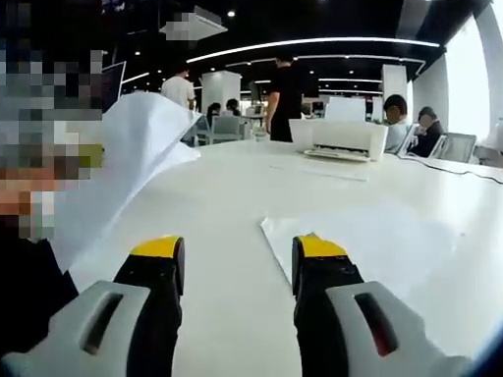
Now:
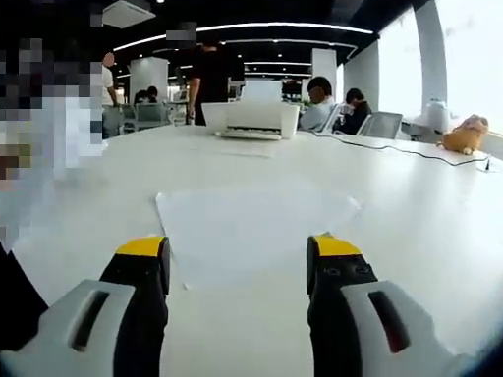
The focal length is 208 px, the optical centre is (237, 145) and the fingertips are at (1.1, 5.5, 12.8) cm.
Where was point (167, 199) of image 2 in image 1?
[274, 224]
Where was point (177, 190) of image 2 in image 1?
[282, 214]
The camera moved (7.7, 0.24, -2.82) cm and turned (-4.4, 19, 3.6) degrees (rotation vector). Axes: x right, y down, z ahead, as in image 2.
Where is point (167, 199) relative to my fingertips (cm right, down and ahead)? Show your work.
In image 1: (274, 224)
Lens distortion: too large to triangulate
Depth by eye ≈ 31.8 cm
Right of the camera ≈ -11.4 cm
Down from the camera ≈ 8.8 cm
From the fingertips = (right, down, depth) − fingertips = (-11.4, 8.8, 31.8) − (1.1, 5.5, 12.8) = (-12.5, 3.3, 19.0) cm
Is that point where the fingertips would close? no
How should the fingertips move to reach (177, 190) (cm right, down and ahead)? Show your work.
In image 1: (282, 214)
Lens distortion: too large to triangulate
Depth by eye ≈ 35.5 cm
Right of the camera ≈ -10.7 cm
Down from the camera ≈ 8.1 cm
From the fingertips = (right, down, depth) − fingertips = (-10.7, 8.1, 35.5) − (1.1, 5.5, 12.8) = (-11.8, 2.6, 22.7) cm
Is that point where the fingertips would close? no
